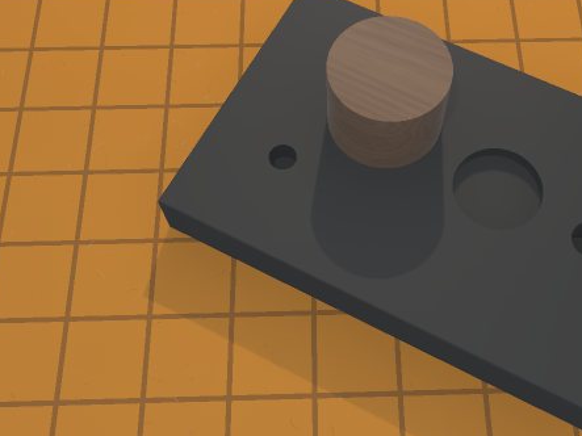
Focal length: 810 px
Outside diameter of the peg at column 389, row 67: 5 cm
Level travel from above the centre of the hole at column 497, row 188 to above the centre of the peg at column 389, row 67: 6 cm
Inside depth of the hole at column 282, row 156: 1 cm
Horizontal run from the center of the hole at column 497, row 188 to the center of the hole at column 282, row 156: 10 cm
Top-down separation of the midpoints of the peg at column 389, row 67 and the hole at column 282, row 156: 5 cm
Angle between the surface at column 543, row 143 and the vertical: 90 deg
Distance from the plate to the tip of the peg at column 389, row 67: 4 cm
